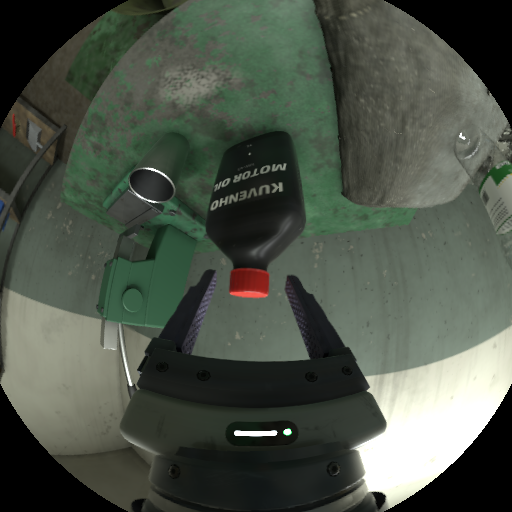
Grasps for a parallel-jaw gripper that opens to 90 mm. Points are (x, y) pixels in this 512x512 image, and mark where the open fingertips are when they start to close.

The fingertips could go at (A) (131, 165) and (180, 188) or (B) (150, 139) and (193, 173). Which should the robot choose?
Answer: A

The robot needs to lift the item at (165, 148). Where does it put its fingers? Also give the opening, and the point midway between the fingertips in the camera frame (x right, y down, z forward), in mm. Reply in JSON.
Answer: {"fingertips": [[133, 160], [183, 184]], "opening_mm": 90, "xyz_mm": [-141, -122, 202]}

